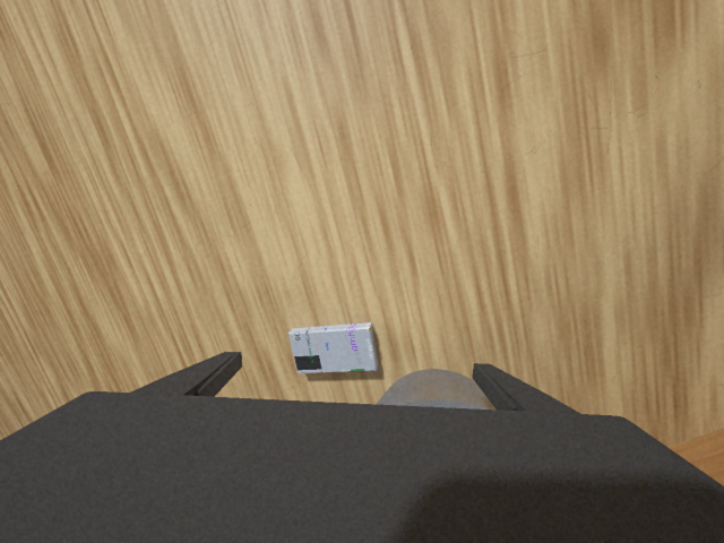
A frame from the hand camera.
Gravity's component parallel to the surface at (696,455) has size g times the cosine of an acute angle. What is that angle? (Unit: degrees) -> 0°
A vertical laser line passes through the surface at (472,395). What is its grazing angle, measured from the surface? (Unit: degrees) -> 16°
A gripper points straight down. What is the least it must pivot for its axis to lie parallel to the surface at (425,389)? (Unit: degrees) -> 16°
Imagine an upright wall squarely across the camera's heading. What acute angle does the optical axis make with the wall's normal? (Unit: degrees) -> 73°
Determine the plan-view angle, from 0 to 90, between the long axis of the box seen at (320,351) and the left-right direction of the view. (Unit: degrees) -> 9°
